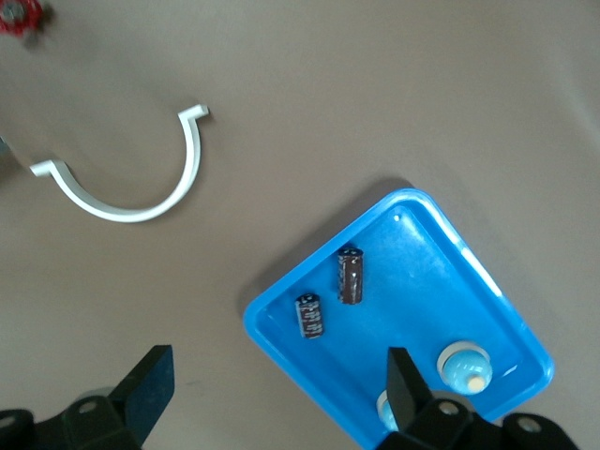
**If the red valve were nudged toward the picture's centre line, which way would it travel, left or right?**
Right.

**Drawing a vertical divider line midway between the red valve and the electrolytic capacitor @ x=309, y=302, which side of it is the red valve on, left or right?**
Left.

